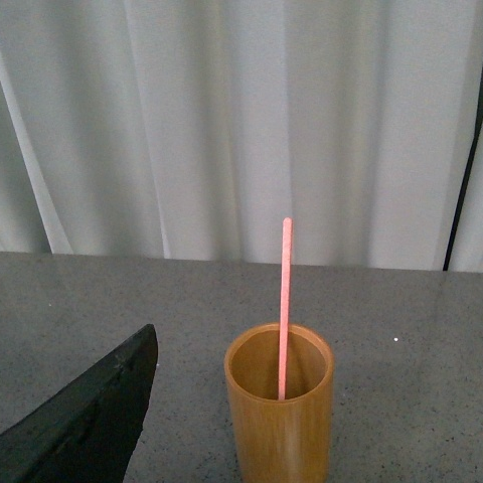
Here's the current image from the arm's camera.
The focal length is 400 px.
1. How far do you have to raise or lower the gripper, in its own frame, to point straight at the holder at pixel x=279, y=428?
Down 17.5 centimeters.
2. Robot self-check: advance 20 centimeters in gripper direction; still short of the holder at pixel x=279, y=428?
No.
